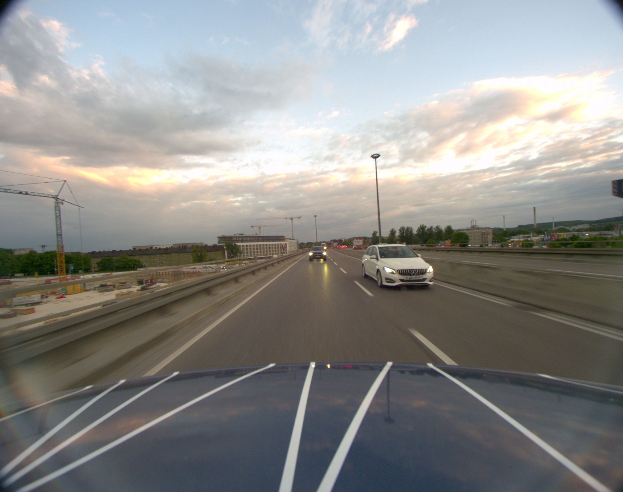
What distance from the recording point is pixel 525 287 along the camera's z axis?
608cm

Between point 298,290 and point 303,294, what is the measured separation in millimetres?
751

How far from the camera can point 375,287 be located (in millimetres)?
8697

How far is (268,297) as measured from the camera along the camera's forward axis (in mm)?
7711

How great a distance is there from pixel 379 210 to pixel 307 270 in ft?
216

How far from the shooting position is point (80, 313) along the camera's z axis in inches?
1358

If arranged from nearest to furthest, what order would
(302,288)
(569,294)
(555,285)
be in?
(569,294), (555,285), (302,288)

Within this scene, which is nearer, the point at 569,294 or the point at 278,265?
the point at 569,294

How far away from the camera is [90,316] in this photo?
345 centimetres

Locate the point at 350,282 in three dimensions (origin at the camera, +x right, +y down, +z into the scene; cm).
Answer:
(176, 161, 1012)

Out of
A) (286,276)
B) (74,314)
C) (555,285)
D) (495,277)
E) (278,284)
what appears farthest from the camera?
(74,314)

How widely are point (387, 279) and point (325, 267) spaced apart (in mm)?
8655

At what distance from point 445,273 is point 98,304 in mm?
58778

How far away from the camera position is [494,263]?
14.1 m

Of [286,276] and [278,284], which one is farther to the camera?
[286,276]

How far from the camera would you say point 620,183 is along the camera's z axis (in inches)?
1832

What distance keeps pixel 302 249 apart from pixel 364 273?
124ft

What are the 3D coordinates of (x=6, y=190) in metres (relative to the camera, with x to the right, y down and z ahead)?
(-79.68, -14.70, 60.50)

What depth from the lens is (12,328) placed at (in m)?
32.1

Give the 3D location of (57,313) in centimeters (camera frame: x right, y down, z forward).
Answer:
(-4260, 1131, 3846)

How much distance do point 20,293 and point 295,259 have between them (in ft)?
198

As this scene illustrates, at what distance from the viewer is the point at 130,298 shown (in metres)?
46.4
